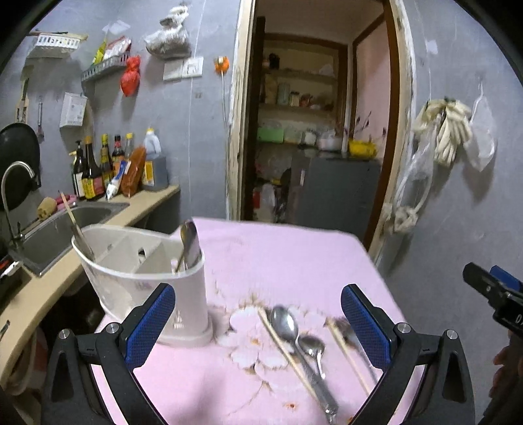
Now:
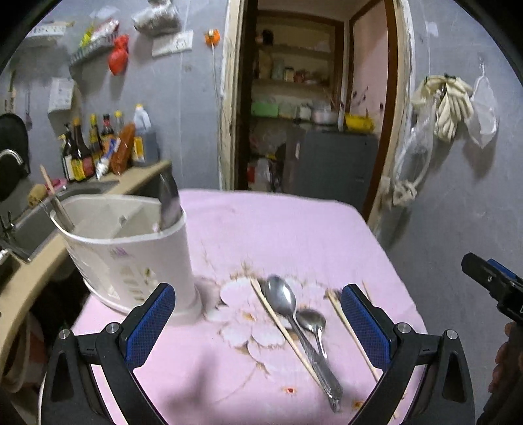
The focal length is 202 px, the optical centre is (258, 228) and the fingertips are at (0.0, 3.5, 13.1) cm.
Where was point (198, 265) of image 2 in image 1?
[209, 295]
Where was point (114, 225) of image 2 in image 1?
[135, 257]
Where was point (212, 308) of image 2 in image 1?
[222, 333]
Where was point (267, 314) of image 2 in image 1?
[272, 340]
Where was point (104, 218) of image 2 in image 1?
[124, 249]
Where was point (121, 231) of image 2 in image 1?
[142, 265]
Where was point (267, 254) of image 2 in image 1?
[273, 285]
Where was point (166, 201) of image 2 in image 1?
[187, 244]
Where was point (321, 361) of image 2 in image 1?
[319, 381]
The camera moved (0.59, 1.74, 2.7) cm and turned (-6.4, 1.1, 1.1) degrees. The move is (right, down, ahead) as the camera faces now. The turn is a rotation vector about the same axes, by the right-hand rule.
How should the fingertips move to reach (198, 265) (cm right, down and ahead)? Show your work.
In image 1: (209, 295)
Lens distortion: small
With the camera's turn undone = (209, 295) rotated by (6.4, -1.1, -1.1) degrees = (207, 272)
Shift in x = 207 - 198 = 9 px, too small to triangulate
Estimated depth ≈ 28.1 cm
Right of the camera ≈ -8.7 cm
Down from the camera ≈ 5.5 cm
From the fingertips = (right, down, depth) - fingertips = (-8.7, 5.5, 28.1) - (0.0, 3.5, 13.1) = (-8.7, 2.0, 15.0) cm
Is that point where the fingertips would close? no
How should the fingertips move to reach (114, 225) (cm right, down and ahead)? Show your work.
In image 1: (135, 257)
Lens distortion: too large to triangulate
Estimated depth ≈ 20.7 cm
Right of the camera ≈ -18.0 cm
Down from the camera ≈ -0.3 cm
From the fingertips = (right, down, depth) - fingertips = (-18.0, -0.3, 20.7) - (0.0, 3.5, 13.1) = (-18.0, -3.8, 7.6) cm
Is that point where the fingertips would close? no
